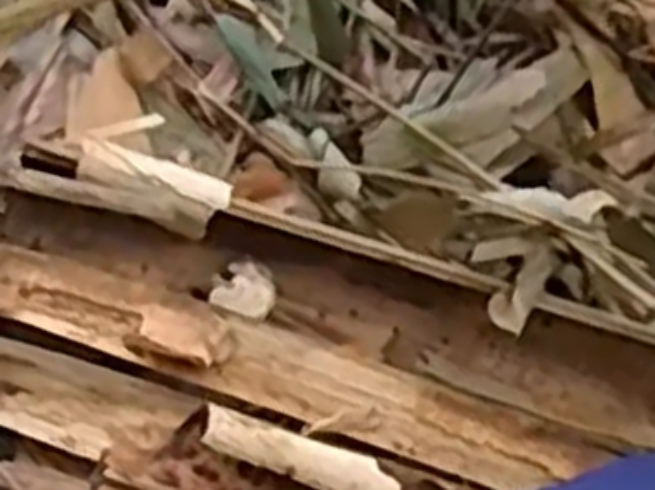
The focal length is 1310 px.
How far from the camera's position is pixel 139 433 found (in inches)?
26.50

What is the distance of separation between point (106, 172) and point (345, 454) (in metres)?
0.19

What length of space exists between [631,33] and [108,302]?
0.55m

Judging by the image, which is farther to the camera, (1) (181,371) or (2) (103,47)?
(2) (103,47)

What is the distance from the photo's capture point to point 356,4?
818 millimetres

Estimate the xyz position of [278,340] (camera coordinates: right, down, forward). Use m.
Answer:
(-0.026, 0.051, 0.700)

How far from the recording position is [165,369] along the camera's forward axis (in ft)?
2.21

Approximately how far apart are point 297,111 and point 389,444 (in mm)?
208

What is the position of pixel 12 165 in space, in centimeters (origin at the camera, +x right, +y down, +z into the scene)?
(-16.5, -4.2, 67.6)

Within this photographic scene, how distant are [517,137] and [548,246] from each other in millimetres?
107

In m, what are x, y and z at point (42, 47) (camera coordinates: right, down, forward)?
(-0.171, -0.119, 0.778)

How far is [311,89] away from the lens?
808 mm

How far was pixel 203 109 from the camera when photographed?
78.9 centimetres

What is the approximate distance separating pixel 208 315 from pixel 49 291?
85 millimetres

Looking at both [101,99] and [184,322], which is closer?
[184,322]

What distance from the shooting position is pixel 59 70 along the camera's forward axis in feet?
2.55

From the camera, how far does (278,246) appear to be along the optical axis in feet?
2.51

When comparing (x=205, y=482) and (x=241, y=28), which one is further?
(x=241, y=28)

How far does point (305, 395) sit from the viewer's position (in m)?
0.69

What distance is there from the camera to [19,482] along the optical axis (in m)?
0.64

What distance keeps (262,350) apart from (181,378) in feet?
0.15
